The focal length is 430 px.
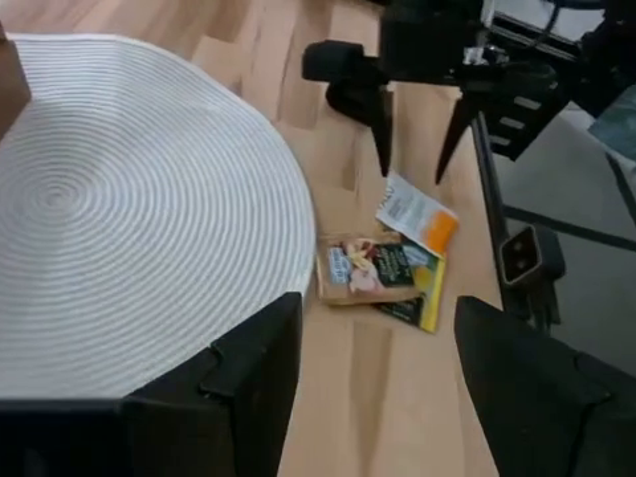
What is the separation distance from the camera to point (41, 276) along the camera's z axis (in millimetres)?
277

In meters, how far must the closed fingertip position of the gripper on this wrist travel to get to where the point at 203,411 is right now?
0.067

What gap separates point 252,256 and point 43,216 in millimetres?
141

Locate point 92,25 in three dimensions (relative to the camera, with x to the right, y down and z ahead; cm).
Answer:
(-21.2, -20.1, 41.9)

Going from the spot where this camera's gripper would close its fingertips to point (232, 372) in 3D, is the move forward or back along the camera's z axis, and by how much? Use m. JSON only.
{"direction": "back", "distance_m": 0.043}

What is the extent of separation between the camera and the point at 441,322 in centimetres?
32.9

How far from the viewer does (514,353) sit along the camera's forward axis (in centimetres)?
7.5

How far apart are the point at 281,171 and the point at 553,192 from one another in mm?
1810

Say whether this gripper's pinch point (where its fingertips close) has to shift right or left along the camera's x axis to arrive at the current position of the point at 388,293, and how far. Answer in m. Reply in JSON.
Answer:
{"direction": "right", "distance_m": 0.036}

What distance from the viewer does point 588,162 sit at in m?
2.058

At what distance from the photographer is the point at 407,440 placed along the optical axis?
272 millimetres

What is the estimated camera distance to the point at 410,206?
389 mm

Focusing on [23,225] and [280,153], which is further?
[280,153]

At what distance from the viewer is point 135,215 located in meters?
0.317

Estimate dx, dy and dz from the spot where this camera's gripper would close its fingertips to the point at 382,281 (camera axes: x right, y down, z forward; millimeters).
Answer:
(32, 13, 217)

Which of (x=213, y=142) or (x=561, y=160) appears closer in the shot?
(x=213, y=142)

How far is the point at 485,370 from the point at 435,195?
340mm

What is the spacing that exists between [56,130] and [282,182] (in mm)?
176

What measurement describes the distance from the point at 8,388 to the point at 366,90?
0.296m

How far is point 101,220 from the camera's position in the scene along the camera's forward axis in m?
0.308

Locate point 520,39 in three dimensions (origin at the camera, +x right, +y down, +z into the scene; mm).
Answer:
(301, -297, 617)

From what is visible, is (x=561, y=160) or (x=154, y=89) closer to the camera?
(x=154, y=89)

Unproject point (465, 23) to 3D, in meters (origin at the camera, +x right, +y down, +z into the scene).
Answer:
(0.095, -0.139, 0.270)

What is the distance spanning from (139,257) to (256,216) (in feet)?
0.293

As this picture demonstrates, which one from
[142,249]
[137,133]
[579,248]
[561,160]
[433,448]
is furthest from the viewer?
[561,160]

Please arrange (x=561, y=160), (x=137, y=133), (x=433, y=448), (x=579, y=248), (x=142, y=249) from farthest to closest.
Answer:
1. (x=561, y=160)
2. (x=579, y=248)
3. (x=137, y=133)
4. (x=142, y=249)
5. (x=433, y=448)

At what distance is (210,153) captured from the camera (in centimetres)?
36.7
